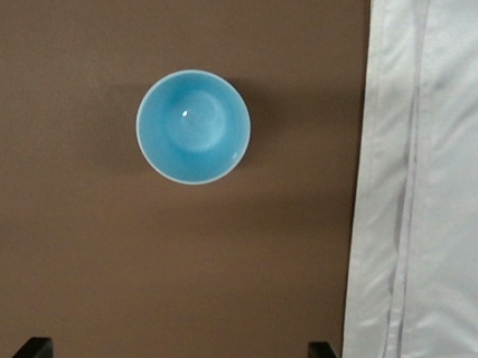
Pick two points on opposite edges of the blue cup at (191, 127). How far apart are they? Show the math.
Physical size: about 8.2 cm
Endpoints: (136, 127), (251, 127)
Size in pixels = 251 - 136 = 115 px
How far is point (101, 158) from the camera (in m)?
0.378
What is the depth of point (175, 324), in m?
0.415
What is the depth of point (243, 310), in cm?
41.2
